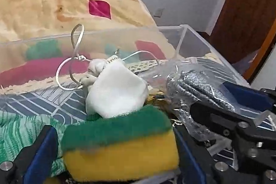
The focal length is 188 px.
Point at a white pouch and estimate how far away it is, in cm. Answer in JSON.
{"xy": [117, 93], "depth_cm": 15.2}
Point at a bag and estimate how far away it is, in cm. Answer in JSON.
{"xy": [200, 84], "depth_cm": 15.5}
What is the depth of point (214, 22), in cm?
206.0
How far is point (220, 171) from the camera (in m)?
0.066
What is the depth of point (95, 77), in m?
0.169
